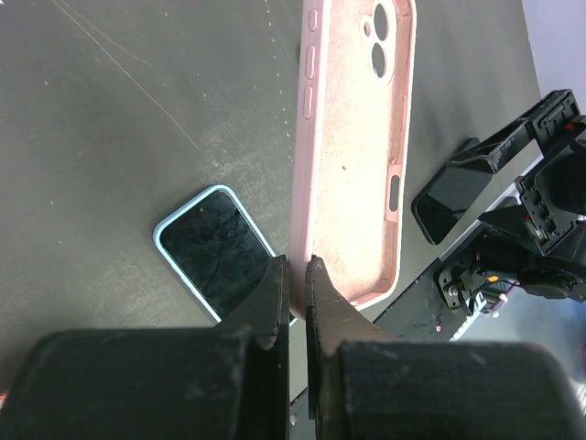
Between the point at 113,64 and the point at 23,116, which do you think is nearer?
the point at 23,116

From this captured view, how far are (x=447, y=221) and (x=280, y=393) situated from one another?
0.45 meters

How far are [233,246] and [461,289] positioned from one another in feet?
1.09

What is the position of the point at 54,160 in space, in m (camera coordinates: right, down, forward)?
(-0.169, -0.041, 0.245)

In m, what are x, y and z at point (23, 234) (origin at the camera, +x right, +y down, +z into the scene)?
(-0.186, 0.009, 0.240)

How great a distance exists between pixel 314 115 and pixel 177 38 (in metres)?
0.21

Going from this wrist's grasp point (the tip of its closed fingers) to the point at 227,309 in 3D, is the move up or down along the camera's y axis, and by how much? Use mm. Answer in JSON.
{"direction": "down", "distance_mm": 58}

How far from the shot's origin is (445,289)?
468 mm

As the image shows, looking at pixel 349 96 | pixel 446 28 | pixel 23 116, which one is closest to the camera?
pixel 349 96

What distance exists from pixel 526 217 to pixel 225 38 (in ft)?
1.09

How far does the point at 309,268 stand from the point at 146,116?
212mm

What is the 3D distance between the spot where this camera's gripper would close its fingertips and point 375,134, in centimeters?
7.5

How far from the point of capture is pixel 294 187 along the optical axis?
5.19 inches

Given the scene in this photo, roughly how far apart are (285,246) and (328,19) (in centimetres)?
24.4

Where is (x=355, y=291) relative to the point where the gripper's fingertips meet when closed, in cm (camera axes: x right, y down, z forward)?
(2.7, 1.5, 2.6)

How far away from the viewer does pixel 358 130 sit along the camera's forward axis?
16.3 centimetres

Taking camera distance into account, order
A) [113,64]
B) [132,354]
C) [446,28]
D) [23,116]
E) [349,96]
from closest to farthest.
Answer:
[132,354]
[349,96]
[23,116]
[113,64]
[446,28]

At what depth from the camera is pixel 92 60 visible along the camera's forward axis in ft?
0.82

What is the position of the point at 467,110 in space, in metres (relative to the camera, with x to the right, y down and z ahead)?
(0.225, -0.146, 0.470)

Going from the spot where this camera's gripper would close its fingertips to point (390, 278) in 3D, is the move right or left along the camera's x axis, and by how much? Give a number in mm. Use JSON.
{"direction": "right", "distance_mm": 48}

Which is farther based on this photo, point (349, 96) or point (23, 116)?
point (23, 116)

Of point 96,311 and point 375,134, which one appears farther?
point 96,311

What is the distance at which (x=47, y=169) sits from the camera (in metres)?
0.24

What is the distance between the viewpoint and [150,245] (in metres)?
0.28

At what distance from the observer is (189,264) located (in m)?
0.29

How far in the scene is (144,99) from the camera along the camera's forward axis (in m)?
0.27

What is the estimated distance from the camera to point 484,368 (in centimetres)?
3.2
